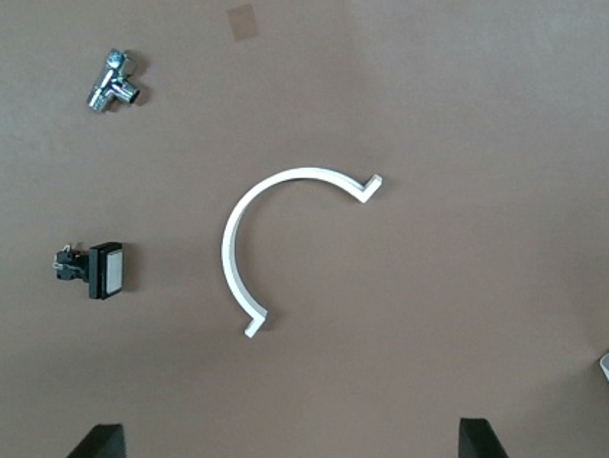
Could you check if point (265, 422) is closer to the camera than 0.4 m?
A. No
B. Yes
A
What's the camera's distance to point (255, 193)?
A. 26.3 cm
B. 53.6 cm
B
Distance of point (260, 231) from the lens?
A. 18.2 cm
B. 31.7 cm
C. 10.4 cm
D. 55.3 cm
D
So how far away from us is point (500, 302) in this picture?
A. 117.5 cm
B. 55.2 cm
B
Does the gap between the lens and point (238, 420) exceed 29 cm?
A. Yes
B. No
A
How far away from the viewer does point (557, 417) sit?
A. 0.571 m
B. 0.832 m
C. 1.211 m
A
